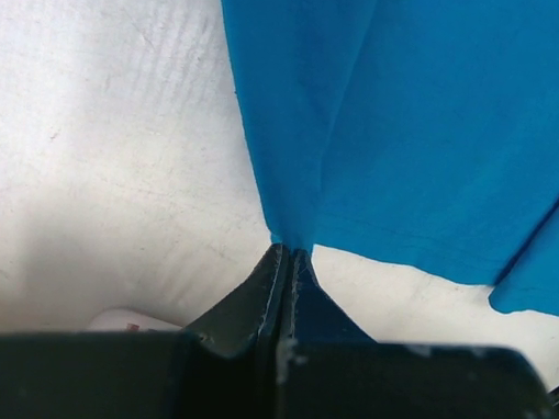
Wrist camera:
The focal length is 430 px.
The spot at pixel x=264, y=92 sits 163 millimeters from the camera.
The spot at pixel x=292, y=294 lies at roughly 100 millimeters from the camera.
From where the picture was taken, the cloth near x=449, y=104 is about 178 millimeters away.
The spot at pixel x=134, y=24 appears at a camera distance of 161 millimeters.
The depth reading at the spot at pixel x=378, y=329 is 270 millimeters.
